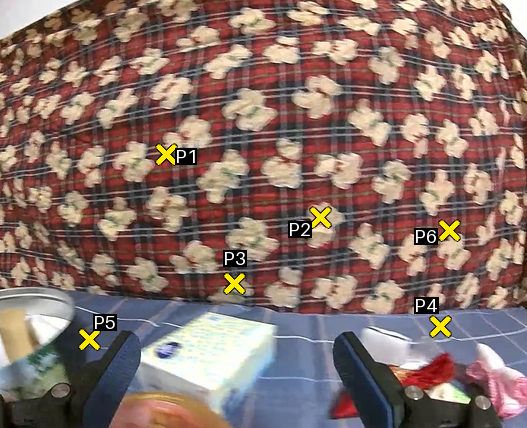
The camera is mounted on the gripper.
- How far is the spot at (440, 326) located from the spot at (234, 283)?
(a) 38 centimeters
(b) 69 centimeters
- a
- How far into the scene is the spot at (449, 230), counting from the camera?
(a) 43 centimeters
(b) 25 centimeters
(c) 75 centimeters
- a
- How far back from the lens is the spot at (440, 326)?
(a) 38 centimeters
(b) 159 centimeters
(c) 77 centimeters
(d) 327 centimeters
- a
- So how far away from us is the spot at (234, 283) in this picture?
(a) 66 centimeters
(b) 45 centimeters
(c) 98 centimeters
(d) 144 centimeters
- b
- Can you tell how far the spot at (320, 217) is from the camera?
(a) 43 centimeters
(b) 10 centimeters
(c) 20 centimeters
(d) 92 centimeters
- a
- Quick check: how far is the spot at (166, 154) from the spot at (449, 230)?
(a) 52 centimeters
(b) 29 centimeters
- a
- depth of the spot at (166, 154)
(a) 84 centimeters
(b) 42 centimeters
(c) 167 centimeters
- b
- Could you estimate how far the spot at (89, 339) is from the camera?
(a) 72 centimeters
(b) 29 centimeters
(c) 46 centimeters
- b
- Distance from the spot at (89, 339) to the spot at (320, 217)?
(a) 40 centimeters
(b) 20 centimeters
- a
